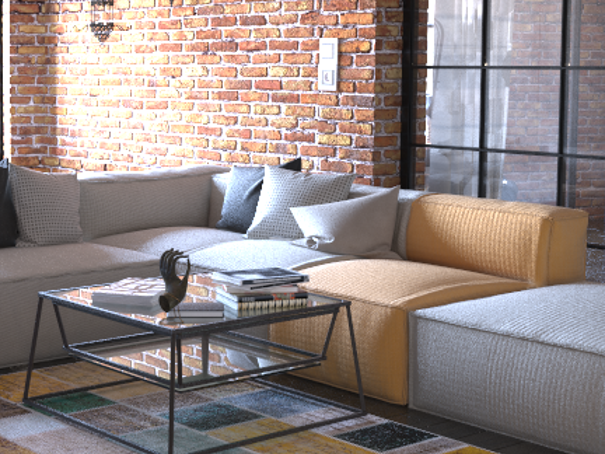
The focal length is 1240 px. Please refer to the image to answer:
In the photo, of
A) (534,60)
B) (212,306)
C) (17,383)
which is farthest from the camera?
(534,60)

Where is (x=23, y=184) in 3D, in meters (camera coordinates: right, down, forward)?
(-1.23, -0.19, 5.37)

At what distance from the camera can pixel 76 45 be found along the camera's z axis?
7.76m

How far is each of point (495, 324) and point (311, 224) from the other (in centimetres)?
137

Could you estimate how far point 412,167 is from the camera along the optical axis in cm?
609

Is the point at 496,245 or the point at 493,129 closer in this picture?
the point at 496,245

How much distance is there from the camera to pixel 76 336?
503cm

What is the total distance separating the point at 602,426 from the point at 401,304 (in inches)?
33.7

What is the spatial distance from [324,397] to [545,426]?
866mm

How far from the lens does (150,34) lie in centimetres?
719

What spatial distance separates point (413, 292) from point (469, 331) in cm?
40

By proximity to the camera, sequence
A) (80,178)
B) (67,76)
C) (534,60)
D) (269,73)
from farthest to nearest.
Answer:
1. (67,76)
2. (269,73)
3. (80,178)
4. (534,60)

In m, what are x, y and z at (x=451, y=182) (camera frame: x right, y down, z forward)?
(0.69, -0.21, 5.93)

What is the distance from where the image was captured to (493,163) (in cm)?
574

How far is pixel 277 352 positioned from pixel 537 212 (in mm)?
1271

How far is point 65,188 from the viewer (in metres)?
5.58

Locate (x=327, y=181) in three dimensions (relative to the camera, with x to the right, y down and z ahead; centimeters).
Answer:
(11, -21, 564)

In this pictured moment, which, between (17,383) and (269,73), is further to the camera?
(269,73)

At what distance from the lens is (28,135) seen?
317 inches

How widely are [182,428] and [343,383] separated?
77 centimetres

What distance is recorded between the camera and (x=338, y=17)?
6092mm

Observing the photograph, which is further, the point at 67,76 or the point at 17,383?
the point at 67,76

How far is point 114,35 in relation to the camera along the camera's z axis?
7.46 meters
